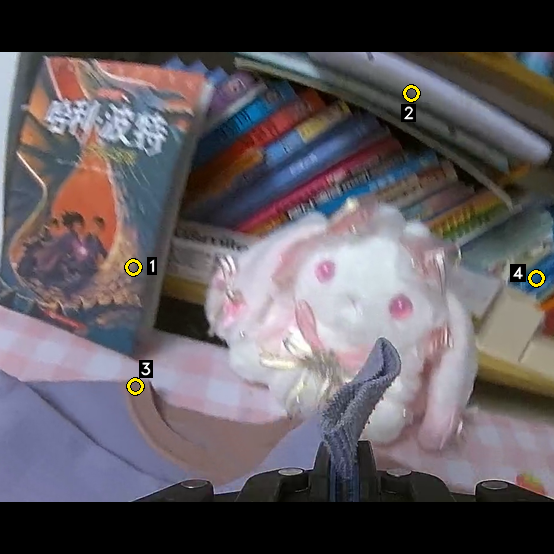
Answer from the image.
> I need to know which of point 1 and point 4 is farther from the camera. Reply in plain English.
Looks like point 4.
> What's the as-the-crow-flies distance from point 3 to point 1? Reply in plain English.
Just about 8.9 centimetres.
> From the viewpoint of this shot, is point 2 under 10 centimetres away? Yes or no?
No.
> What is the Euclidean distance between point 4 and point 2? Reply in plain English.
Roughly 27.6 centimetres.
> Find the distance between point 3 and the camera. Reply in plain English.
About 30.8 centimetres from the camera.
